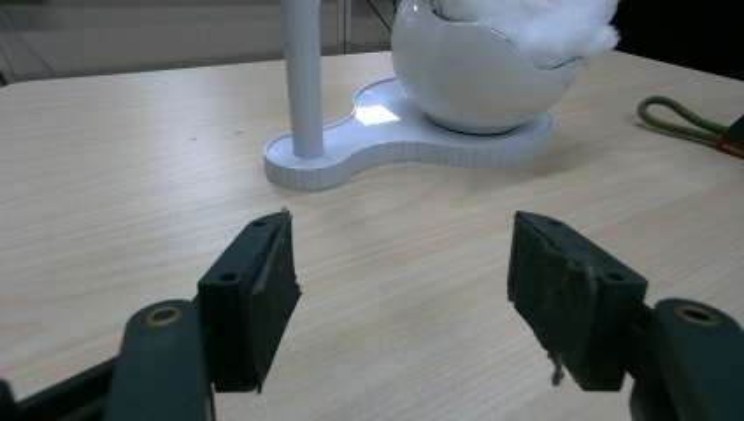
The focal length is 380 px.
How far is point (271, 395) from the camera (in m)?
0.125
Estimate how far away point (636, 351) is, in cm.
6.6
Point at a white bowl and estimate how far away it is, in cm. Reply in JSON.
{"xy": [479, 88], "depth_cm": 23.4}
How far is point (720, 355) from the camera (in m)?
0.053
